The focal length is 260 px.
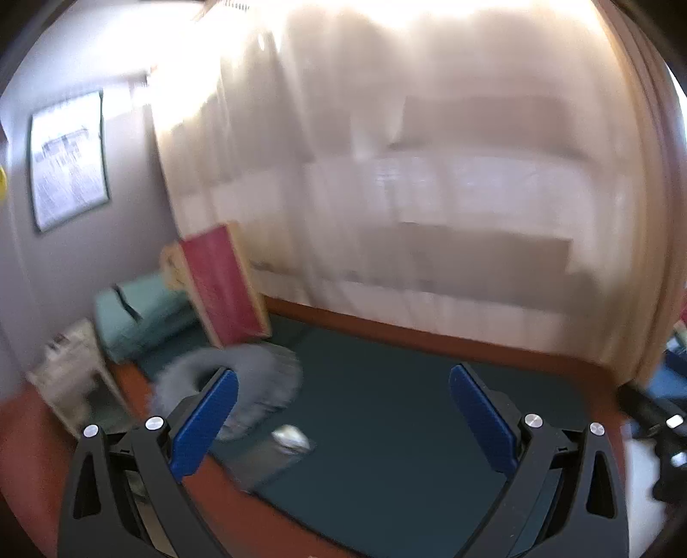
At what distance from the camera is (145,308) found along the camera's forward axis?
77.1 centimetres

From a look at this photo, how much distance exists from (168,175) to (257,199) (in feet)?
2.428

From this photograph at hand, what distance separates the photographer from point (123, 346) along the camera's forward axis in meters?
0.677

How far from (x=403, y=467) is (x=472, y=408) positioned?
1.290 feet

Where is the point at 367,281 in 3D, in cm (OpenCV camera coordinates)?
(7.0, -3.2, 76.0)

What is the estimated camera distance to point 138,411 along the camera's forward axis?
1.675 ft

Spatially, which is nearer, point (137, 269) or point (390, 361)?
point (390, 361)

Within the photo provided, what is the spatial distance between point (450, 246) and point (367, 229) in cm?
21.7

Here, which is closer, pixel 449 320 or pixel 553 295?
pixel 553 295

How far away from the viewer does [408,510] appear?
29.6 cm

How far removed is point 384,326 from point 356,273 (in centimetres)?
17.9

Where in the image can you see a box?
(73,378)

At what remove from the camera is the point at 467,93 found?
37.9 cm

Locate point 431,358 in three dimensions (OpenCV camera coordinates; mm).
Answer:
(220, 164, 617)

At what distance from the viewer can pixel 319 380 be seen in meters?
0.598

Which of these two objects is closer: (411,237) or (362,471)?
(362,471)

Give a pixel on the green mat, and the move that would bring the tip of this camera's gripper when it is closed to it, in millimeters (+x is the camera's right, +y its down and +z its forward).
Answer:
[387,408], offset (90, 204, 371)

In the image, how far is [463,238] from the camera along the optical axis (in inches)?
21.71

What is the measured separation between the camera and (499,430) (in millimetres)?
61
